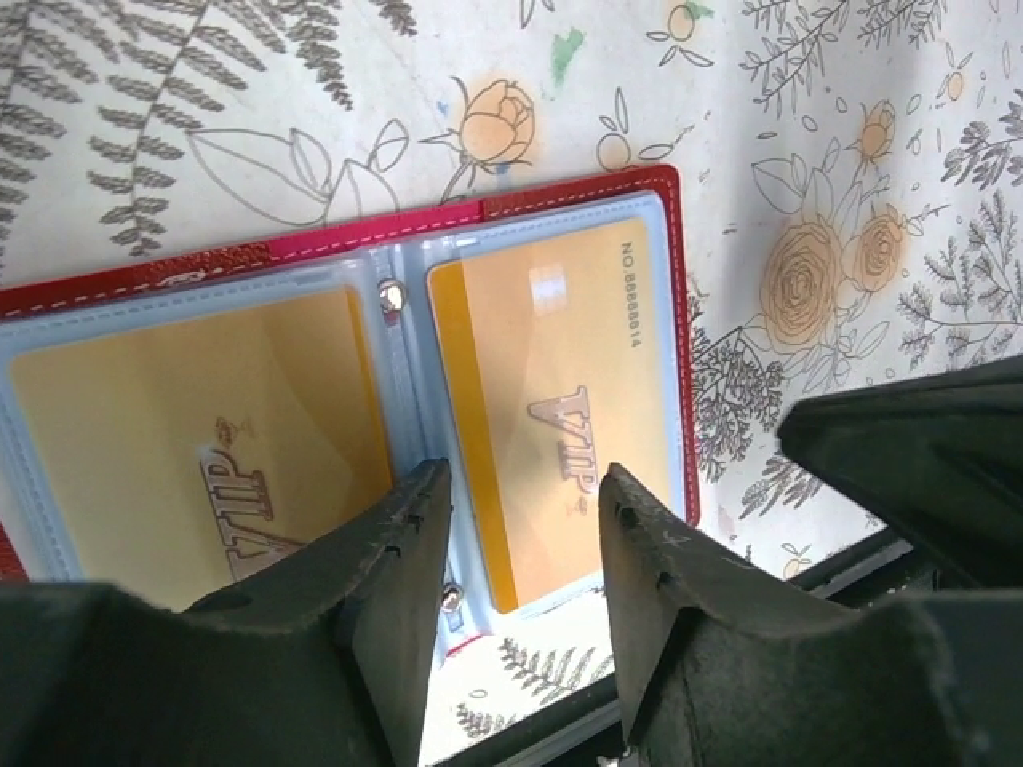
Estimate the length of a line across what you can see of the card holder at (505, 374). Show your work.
Real size ≈ 14.9 cm
Opposite edges: (7, 529), (679, 393)
Size in the image = √((679 − 7)² + (529 − 393)²) = 686 px
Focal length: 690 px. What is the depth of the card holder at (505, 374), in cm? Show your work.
Distance = focal length × real size ÷ size in the image = 690 × 14.9 ÷ 686 = 15.0 cm
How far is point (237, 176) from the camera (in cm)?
12.0
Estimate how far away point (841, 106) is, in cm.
20.5
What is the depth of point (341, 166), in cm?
12.9
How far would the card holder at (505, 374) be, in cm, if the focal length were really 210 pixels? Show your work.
Distance = focal length × real size ÷ size in the image = 210 × 14.9 ÷ 686 = 4.6 cm
